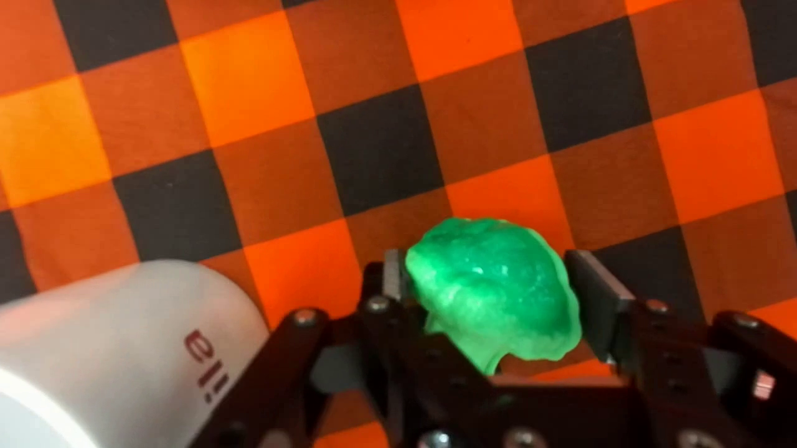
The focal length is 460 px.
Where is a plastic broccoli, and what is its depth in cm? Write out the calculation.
Location: (485, 268)
Edges: (429, 311), (565, 270)
Size in pixels = sqrt((565 - 429)**2 + (311 - 270)**2) = 142 px
True size ~ 4.3 cm
Depth = focal length * true size / size in pixels = 460 * 4.3 / 142 = 13.9 cm
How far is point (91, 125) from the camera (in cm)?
17.1
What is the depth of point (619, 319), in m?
0.13
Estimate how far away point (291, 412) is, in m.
0.09
